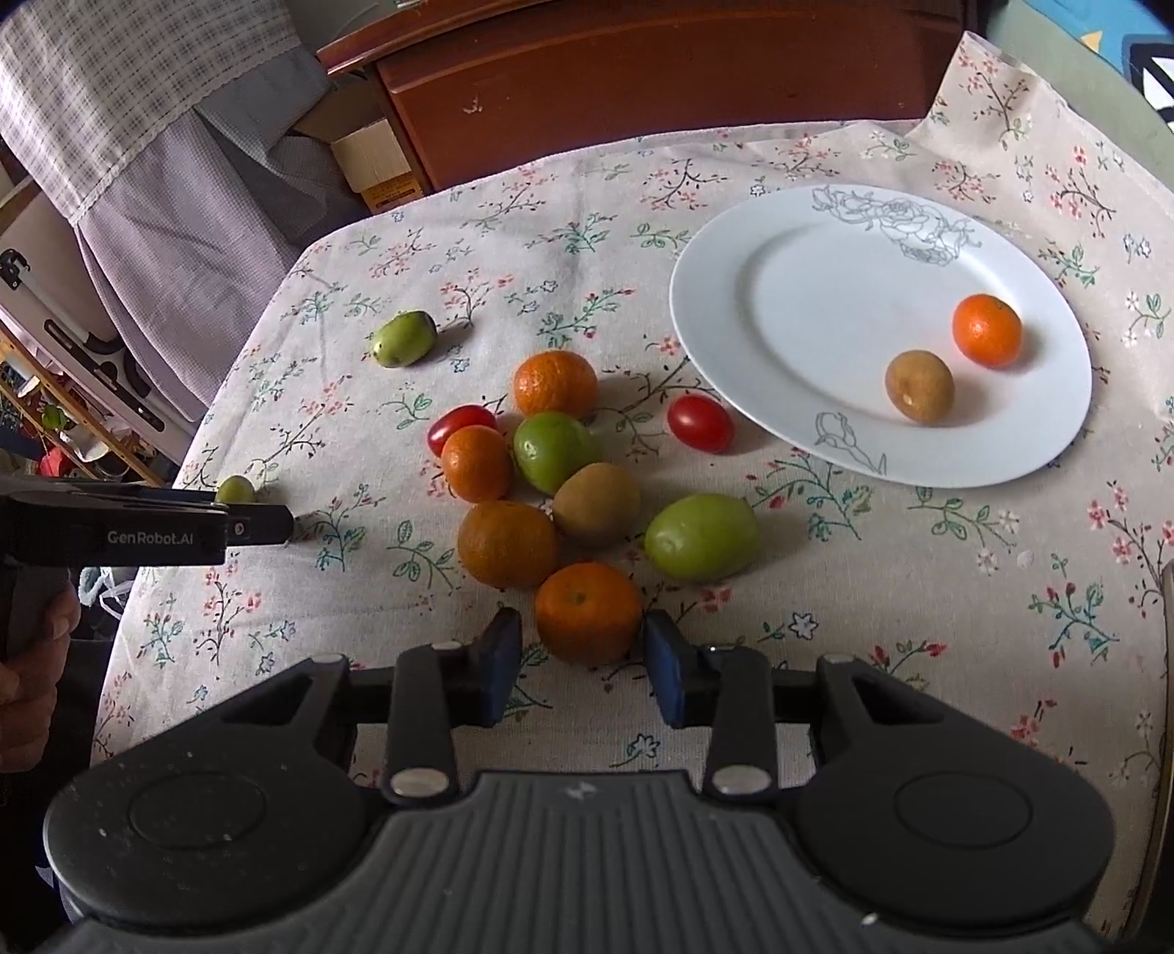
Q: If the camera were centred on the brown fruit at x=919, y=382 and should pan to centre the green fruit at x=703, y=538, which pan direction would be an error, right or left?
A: Right
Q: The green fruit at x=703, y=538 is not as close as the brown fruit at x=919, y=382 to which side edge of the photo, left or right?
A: Right
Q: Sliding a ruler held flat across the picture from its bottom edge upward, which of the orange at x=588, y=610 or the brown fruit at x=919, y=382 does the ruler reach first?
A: The orange
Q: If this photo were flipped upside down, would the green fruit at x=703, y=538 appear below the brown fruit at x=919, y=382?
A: No
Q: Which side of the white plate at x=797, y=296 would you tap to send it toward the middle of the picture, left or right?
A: Right
